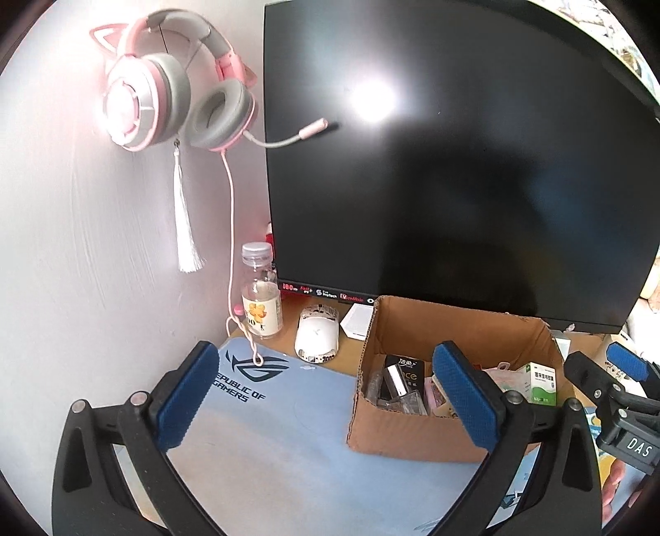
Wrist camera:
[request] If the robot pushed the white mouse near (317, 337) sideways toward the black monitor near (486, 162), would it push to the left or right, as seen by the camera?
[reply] right
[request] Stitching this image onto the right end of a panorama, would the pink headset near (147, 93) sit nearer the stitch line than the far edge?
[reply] yes
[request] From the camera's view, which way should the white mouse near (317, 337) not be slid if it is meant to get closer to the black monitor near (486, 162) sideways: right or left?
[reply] left
